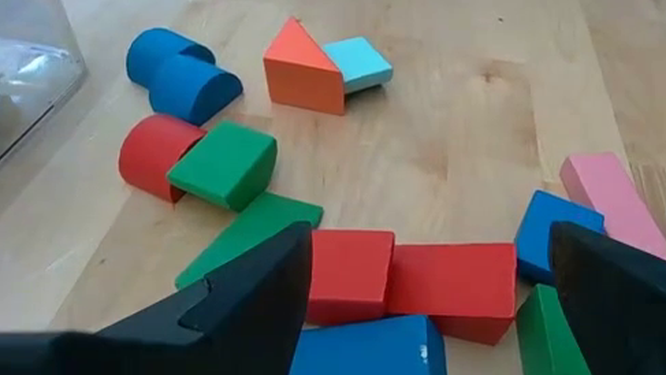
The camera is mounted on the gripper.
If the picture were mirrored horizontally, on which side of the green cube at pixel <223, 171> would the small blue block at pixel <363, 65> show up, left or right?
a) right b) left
b
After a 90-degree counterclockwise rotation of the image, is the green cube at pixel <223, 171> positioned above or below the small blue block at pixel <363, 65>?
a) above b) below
b
